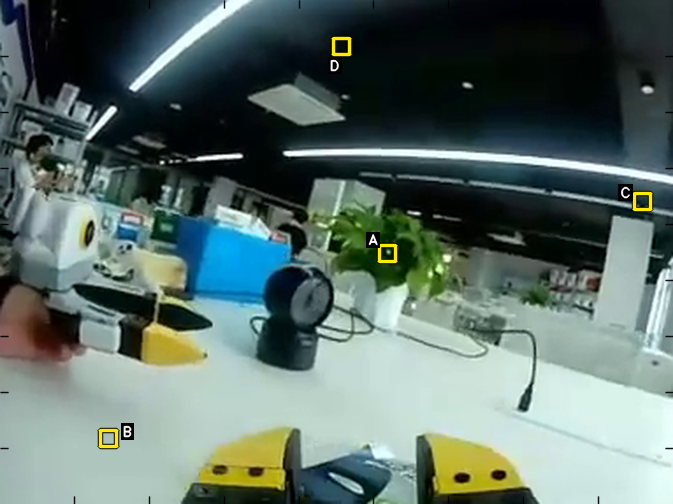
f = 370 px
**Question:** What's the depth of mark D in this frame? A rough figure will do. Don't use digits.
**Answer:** three hundred eight centimetres

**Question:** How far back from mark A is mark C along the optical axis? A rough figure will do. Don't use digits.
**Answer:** two hundred seventy-two centimetres

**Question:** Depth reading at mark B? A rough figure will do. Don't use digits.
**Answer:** twenty centimetres

